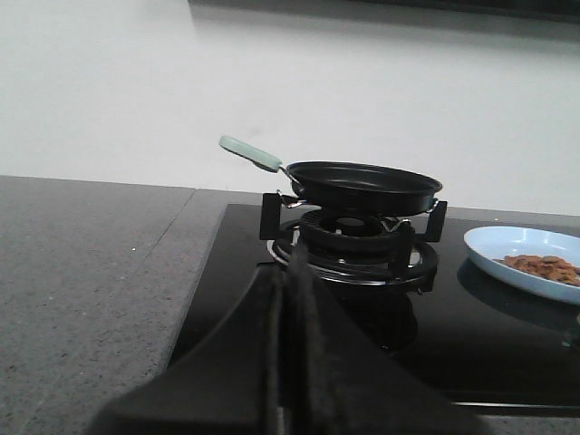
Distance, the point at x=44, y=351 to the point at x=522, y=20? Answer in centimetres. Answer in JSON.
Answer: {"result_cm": 76.4}
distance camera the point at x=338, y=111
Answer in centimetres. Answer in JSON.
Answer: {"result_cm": 73.2}
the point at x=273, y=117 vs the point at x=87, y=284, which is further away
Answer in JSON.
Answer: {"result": "point at x=273, y=117"}
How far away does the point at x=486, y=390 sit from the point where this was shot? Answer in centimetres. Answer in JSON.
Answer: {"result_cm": 27.6}
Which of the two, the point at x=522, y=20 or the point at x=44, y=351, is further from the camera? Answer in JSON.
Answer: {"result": "point at x=522, y=20"}
